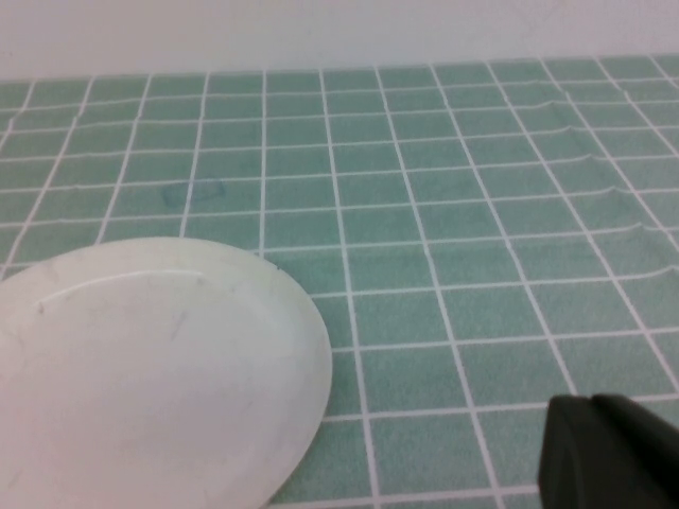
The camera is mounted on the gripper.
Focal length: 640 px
> I'd like the distance from the camera to the spot at (537, 437). Give it in cm. Tell me briefly.
Maybe 28.7 cm.
> is the spot at (653, 376) more distant from the lens than the spot at (444, 262)
No
> Is it the spot at (399, 212) or the spot at (199, 18) that's closer to the camera? Tell me briefly.
The closer one is the spot at (399, 212).
> Which one is farther, camera-wise: the spot at (476, 471) or the spot at (332, 52)? Tell me briefly.
I think the spot at (332, 52).
> How far is the spot at (332, 52) from the spot at (199, 18) (cm)? Tell me briefly.
Straight line: 10.9 cm.
> Between the spot at (653, 376) and the spot at (444, 262), what's the distance (cm)? Tell me briefly.
Close to 12.0 cm.
